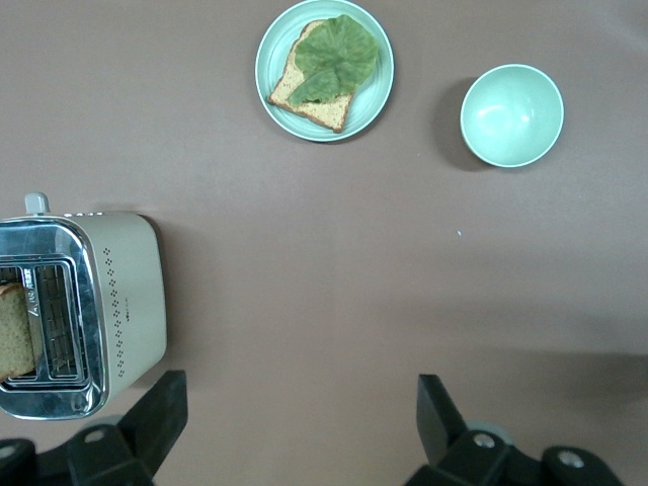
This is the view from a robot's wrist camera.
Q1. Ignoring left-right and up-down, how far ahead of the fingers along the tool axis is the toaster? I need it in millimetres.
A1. 298mm

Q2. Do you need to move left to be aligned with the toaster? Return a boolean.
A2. true

